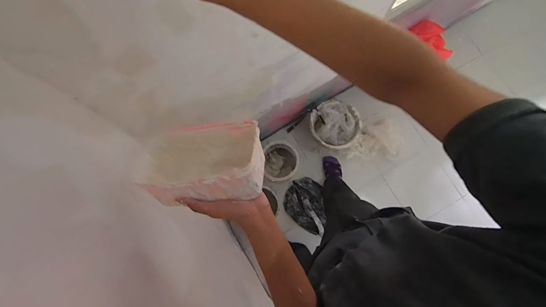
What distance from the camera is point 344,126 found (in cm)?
141.6

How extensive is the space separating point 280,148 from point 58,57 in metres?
1.151

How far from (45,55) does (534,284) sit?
1.827 ft

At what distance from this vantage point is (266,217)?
0.436 meters

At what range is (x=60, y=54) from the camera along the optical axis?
1.261ft

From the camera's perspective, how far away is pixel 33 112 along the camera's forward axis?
345mm

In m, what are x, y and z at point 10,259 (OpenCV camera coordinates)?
(-0.223, 0.090, 0.240)

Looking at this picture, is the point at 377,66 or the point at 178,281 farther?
the point at 178,281

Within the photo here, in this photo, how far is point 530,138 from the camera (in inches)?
8.92

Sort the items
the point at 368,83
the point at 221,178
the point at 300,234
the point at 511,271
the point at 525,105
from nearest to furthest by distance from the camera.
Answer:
the point at 511,271 < the point at 525,105 < the point at 368,83 < the point at 221,178 < the point at 300,234

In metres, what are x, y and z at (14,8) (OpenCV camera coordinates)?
(-0.289, -0.162, 0.316)

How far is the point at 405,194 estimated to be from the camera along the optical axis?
151.5 centimetres

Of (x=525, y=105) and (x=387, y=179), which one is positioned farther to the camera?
(x=387, y=179)

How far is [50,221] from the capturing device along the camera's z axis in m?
0.296

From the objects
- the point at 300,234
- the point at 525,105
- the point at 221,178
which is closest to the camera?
the point at 525,105

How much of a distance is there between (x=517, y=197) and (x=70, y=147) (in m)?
0.500

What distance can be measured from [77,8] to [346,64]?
0.345 metres

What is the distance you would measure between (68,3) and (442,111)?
450 millimetres

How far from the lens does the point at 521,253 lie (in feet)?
0.705

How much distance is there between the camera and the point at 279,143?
4.577ft

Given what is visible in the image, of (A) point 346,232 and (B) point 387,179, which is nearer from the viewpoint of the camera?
(A) point 346,232

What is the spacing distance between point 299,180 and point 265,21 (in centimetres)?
119.7

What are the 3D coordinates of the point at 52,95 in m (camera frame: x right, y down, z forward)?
(-0.311, -0.082, 0.398)
